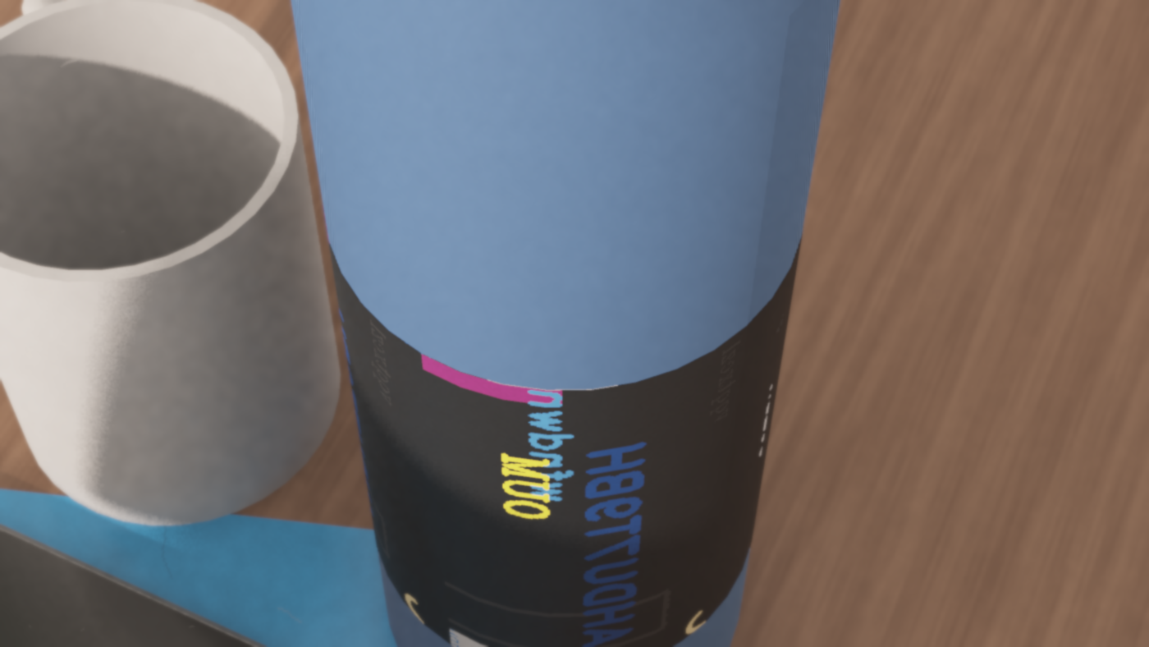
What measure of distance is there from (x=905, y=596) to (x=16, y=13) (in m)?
0.315

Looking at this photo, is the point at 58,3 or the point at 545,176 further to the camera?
the point at 58,3

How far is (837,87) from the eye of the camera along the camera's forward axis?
23.07 inches

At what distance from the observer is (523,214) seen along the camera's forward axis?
302 millimetres

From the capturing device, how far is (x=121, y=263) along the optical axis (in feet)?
1.762

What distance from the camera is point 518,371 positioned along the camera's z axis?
338mm

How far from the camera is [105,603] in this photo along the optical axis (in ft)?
1.575

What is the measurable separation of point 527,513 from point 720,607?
0.285 ft

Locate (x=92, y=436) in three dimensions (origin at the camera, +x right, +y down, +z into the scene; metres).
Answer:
(-0.113, 0.026, 0.469)

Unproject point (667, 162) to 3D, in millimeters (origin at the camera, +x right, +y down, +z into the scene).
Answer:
(14, -24, 295)

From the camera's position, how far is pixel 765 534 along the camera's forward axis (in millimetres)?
501

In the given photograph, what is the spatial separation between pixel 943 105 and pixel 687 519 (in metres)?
0.231

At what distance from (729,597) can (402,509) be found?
87 millimetres

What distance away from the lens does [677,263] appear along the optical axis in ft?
1.042

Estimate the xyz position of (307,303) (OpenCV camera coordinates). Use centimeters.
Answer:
(-6.3, -0.5, 47.3)

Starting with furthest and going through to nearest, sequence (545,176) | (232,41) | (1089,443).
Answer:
(1089,443), (232,41), (545,176)

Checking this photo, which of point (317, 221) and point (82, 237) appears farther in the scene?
point (317, 221)

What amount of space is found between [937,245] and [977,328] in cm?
2.9

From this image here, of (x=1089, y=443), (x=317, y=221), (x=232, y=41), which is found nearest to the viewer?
(x=232, y=41)

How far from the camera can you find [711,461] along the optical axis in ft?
1.246

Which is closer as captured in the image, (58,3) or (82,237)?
(58,3)

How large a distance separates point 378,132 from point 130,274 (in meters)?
0.133

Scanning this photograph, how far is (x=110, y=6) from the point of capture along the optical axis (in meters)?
0.462
